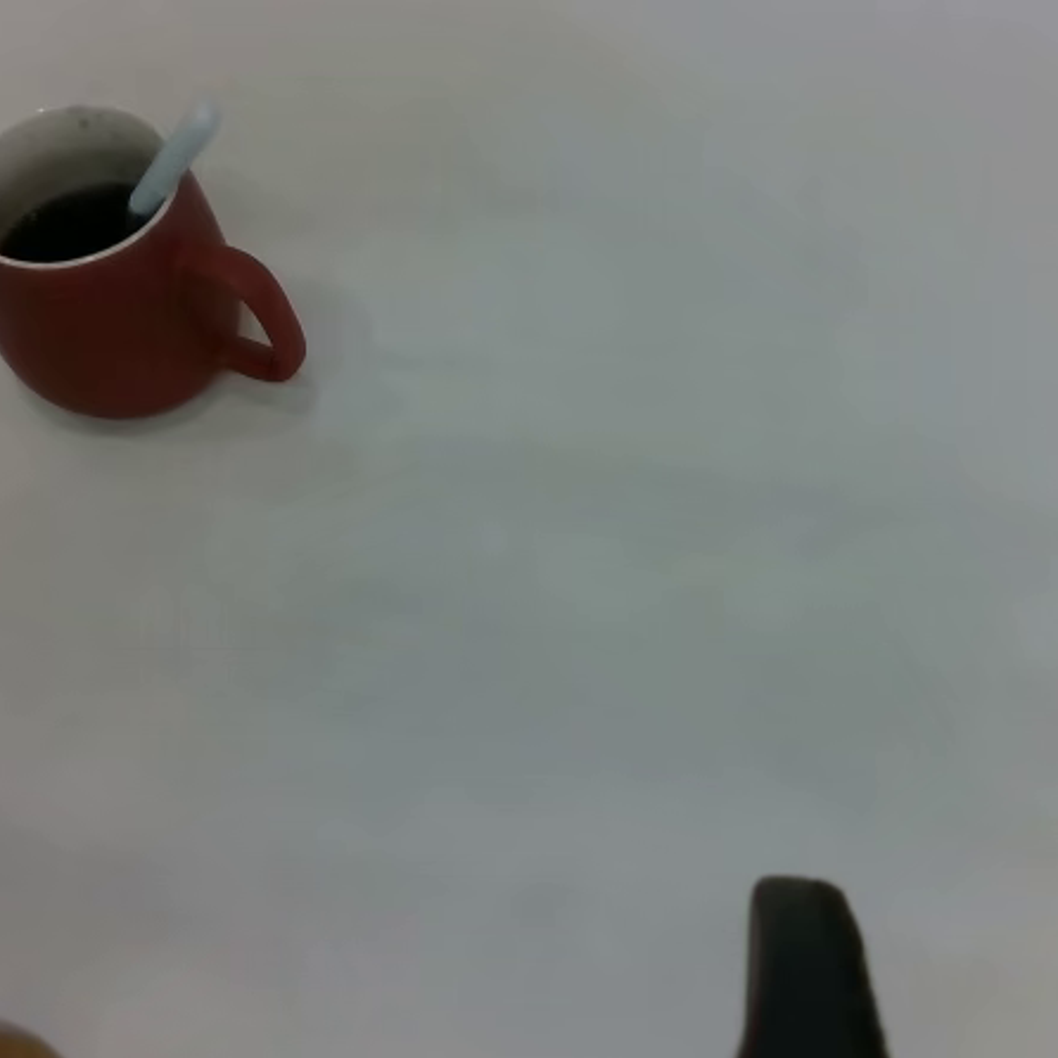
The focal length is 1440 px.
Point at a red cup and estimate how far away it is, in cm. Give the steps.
Location: (126, 330)
Opposite edges: (10, 362), (207, 203)
Size in the image = √((207 − 10)² + (362 − 203)²) = 253 px
Real size ≈ 9.4 cm
Distance = focal length × real size / size in the image = 1440 × 9.4 / 253 = 53.5 cm
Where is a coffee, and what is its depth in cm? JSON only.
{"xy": [79, 224], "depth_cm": 55.2}
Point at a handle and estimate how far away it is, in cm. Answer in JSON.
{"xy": [226, 266], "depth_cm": 52.1}
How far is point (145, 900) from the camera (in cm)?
47.3
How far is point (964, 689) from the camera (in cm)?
51.2
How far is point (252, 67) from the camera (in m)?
0.66
